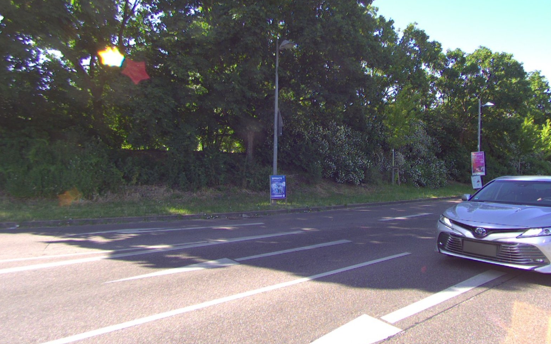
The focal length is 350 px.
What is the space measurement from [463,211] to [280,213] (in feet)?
24.0

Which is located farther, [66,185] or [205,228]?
[66,185]

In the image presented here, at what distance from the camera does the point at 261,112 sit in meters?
14.7

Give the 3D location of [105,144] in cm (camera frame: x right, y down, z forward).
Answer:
(-789, -123, 1643)

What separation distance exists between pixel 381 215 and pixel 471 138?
923 inches

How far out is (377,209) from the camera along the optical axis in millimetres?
13697

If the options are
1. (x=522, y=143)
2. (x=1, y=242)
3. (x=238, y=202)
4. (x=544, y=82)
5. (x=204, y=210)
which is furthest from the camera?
(x=544, y=82)

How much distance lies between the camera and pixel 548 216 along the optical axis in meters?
4.93

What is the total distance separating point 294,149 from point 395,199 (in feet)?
19.9

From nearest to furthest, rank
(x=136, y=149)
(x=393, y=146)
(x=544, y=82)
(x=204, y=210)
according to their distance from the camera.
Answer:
(x=204, y=210) → (x=136, y=149) → (x=393, y=146) → (x=544, y=82)

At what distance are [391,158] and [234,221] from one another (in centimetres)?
1744

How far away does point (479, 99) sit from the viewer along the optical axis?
28.0 metres

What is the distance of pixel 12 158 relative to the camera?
12161 mm

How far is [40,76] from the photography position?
15536 millimetres

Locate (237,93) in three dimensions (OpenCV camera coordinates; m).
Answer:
(-1.46, -2.93, 13.57)

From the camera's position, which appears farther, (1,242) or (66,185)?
(66,185)

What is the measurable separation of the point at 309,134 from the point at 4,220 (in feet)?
52.5

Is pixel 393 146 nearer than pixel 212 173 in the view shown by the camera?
No

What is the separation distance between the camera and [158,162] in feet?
51.0

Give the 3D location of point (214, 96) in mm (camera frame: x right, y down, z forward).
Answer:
(-2385, -2877, 13873)

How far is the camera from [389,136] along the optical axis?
2496 centimetres

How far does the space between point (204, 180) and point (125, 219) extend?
14.4 feet

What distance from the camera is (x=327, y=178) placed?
2032 centimetres
